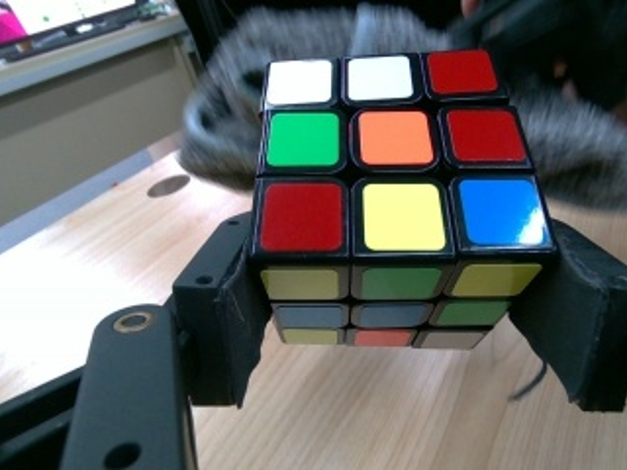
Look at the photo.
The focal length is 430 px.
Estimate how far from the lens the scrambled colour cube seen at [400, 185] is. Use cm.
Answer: It's about 8.7 centimetres away.
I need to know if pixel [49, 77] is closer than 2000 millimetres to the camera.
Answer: yes
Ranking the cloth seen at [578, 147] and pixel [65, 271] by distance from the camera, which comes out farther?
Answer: Pixel [65, 271] is further away.
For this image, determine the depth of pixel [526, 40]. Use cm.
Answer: Pixel [526, 40] sits about 12.5 centimetres away.
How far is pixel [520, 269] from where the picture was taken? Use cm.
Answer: Close to 8.1 centimetres.
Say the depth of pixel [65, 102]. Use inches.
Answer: 58.9 inches.
